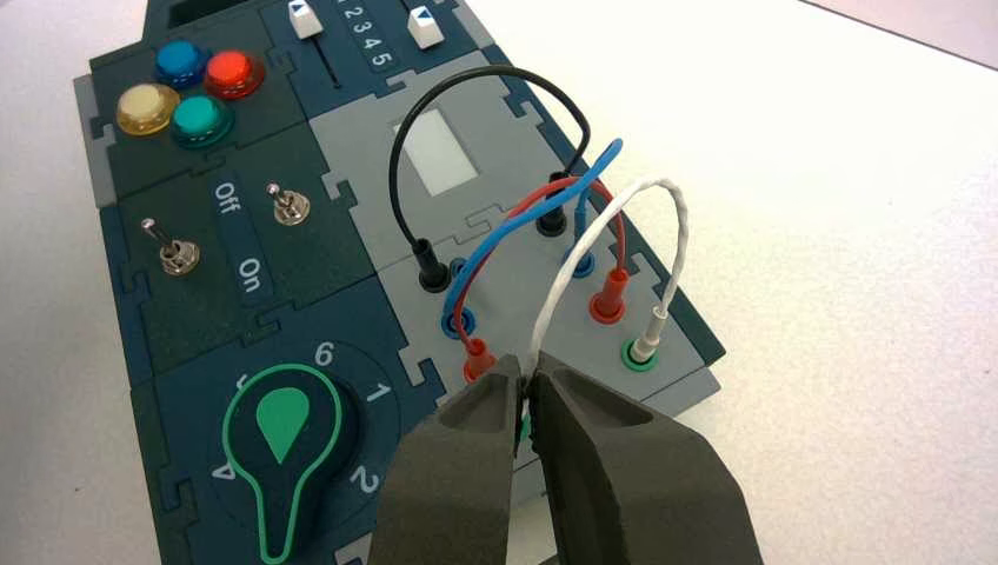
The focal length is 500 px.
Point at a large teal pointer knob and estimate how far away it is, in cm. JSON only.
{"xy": [288, 424], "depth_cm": 17.0}
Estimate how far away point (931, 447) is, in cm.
25.6
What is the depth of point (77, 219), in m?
0.34
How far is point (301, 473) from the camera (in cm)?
16.4
